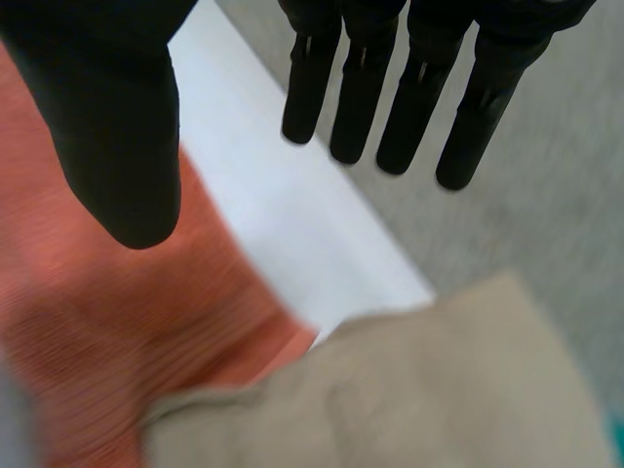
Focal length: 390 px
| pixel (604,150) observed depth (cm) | 52.1 |
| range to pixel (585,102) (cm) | 51.8 |
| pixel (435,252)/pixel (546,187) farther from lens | pixel (435,252) |
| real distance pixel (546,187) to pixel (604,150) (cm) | 8.2 |
